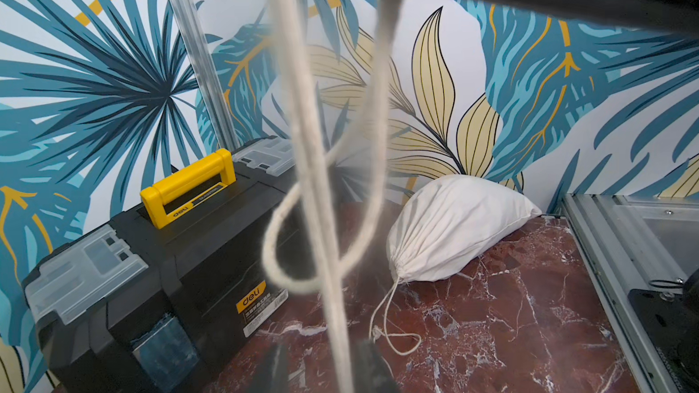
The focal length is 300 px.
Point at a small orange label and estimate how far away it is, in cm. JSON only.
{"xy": [256, 291], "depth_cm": 42.1}
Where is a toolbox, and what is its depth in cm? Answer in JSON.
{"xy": [152, 297], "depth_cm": 31.0}
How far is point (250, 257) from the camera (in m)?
0.40
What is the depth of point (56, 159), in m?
0.44
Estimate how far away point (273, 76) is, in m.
0.66
